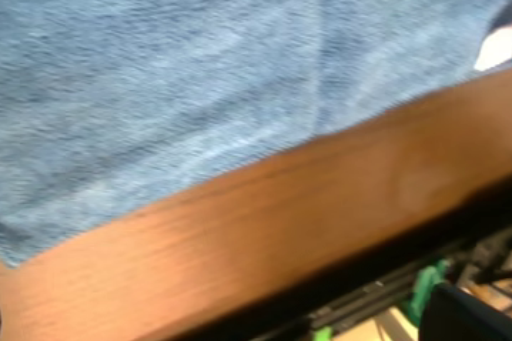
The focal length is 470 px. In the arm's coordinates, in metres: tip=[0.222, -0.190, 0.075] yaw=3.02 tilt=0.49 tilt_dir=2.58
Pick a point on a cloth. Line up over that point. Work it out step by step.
Cloth: at (90, 39)
Where the gripper would land: (93, 97)
Offset right in the image ≈ 0.002 m
Offset up in the image ≈ 0.021 m
Image right, in the arm's axes = (cos(yaw), sin(yaw)) = (cos(3.02), sin(3.02)) = (-0.993, 0.121)
Image up, in the arm's axes = (-sin(yaw), cos(yaw)) = (-0.121, -0.993)
Move = offset right * image right + offset up * image up = 0.002 * (-0.993, 0.121) + 0.021 * (-0.121, -0.993) = (-0.005, -0.021) m
Target = tip + move = (0.222, -0.190) + (-0.005, -0.021) = (0.217, -0.211) m
Length of the move = sqrt((-0.005)^2 + (-0.021)^2) = 0.022 m
Lined up before moving (within 0.02 m)? 0.022 >= 0.02, so no
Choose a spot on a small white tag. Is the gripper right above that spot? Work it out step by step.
Small white tag: at (498, 46)
Where the gripper would land: (93, 97)
Offset right in the image ≈ 0.205 m
Offset up in the image ≈ -0.020 m, ignoring height (the point only appears above the landing spot because of the viewpoint)
Image right, in the arm's axes = (cos(yaw), sin(yaw)) = (cos(3.02), sin(3.02)) = (-0.993, 0.121)
Image up, in the arm's axes = (-sin(yaw), cos(yaw)) = (-0.121, -0.993)
Move = offset right * image right + offset up * image up = 0.205 * (-0.993, 0.121) + (-0.020) * (-0.121, -0.993) = (-0.201, 0.045) m
Target = tip + move = (0.222, -0.190) + (-0.201, 0.045) = (0.021, -0.145) m
Length of the move = sqrt((-0.201)^2 + 0.045^2) = 0.206 m
Lined up (within 0.02 m)? 0.206 >= 0.02, so no
